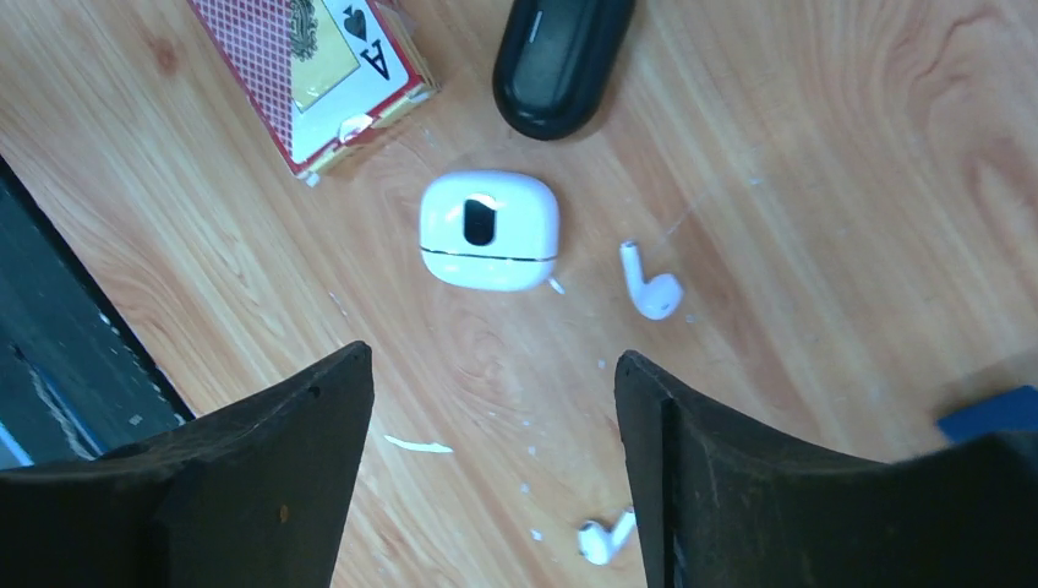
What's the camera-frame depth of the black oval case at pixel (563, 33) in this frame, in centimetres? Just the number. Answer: 16.8
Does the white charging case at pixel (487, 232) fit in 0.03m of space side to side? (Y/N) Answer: N
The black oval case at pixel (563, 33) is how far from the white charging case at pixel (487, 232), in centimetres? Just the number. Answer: 7.1
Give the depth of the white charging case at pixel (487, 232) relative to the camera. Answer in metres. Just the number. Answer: 0.194
